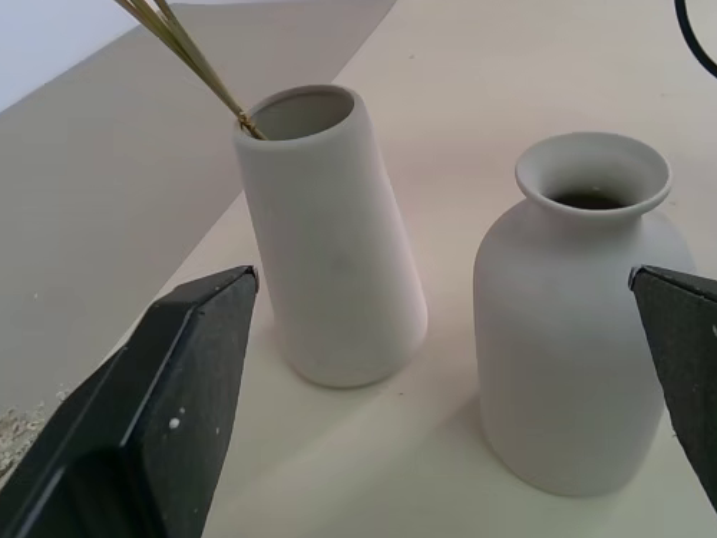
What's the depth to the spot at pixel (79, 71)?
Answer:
Approximately 74.1 centimetres.
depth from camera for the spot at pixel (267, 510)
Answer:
Approximately 25.2 centimetres.
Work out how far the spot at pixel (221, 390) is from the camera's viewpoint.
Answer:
Approximately 8.2 centimetres.
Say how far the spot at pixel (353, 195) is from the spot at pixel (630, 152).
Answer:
Approximately 10.9 centimetres.
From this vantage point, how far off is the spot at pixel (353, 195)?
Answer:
Approximately 23.8 centimetres.
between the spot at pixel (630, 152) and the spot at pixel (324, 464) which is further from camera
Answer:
The spot at pixel (324, 464).
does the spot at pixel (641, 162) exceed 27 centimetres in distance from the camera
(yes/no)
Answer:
No.
